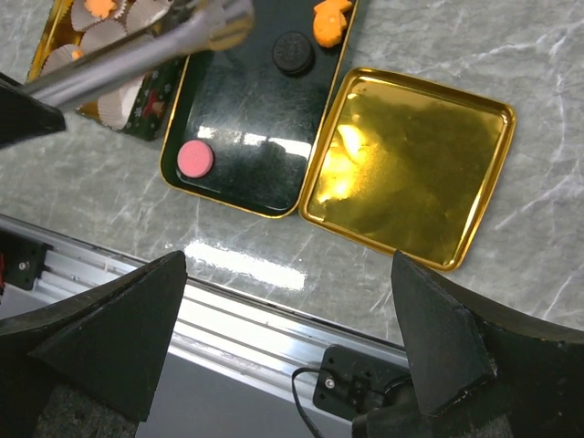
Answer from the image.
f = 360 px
From where the picture was taken, pixel <480, 147> is about 14.0in away.
Measured from the camera, pixel <175, 149> is 17.2in away.
Pixel <85, 81> has a depth from the camera of 10.4in.
Measured from the camera, the closer of pixel <300, 334> and pixel <474, 384> is pixel <474, 384>.
The estimated depth of pixel <203, 344> from the camera is 16.8in.
